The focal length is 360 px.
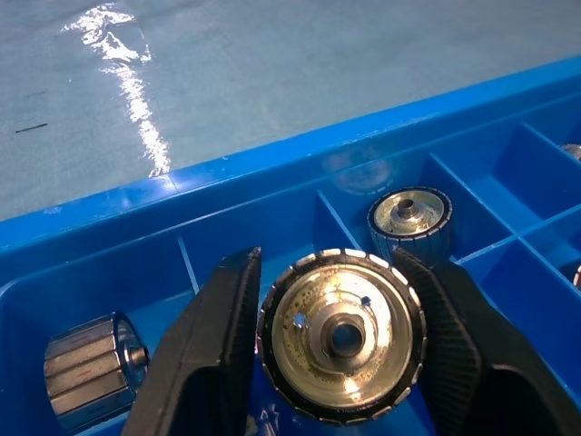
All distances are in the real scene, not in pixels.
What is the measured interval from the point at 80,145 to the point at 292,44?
184 mm

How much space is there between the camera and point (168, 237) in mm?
124

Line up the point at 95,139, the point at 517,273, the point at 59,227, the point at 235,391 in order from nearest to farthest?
the point at 235,391 → the point at 59,227 → the point at 517,273 → the point at 95,139

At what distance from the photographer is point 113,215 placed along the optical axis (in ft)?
0.362

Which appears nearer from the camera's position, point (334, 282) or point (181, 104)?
point (334, 282)

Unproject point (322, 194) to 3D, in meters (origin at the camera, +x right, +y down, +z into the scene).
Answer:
(0.015, -0.009, 0.142)

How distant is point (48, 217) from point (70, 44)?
0.864 feet

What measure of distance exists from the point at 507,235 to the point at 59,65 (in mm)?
325

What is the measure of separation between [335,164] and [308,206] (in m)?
0.021

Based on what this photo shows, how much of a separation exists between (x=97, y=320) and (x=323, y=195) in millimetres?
90

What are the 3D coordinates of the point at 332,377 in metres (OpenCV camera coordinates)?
(0.011, 0.036, 0.080)

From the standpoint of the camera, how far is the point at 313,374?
81mm

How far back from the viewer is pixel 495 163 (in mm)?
188

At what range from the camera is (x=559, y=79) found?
6.17 inches

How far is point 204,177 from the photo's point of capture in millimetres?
120

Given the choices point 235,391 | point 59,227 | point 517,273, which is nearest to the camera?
point 235,391

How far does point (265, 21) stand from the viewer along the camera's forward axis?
0.324 m

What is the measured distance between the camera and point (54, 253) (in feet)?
0.358

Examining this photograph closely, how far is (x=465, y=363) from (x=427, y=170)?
0.115 m

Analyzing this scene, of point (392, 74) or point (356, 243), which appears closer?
point (356, 243)

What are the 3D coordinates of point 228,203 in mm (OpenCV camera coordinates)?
(-20, -5, 127)

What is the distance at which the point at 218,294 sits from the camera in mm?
77
